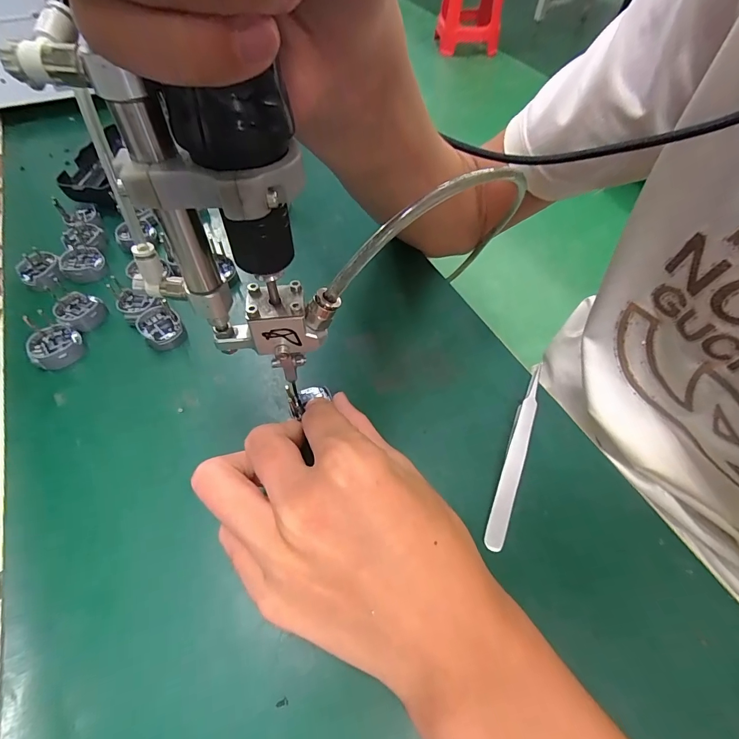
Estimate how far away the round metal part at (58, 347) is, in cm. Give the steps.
Opposite edges: (25, 347), (85, 347)
Physical size across the view: about 3.8 cm
Size in the image = 85 - 25 = 60 px
Focal length: about 390 px
Depth = focal length * physical size / size in the image = 390 * 3.8 / 60 = 24.7 cm
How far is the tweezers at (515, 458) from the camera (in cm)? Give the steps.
Opposite edges: (539, 363), (491, 551)
Physical size across the view: about 10.6 cm
Size in the image = sqrt((539 - 491)^2 + (551 - 363)^2) = 194 px
Depth = focal length * physical size / size in the image = 390 * 10.6 / 194 = 21.3 cm
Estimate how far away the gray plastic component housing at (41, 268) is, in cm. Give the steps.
Opposite edges: (16, 270), (59, 270)
Physical size across the view: about 3.2 cm
Size in the image = 59 - 16 = 43 px
Depth = focal length * physical size / size in the image = 390 * 3.2 / 43 = 29.0 cm
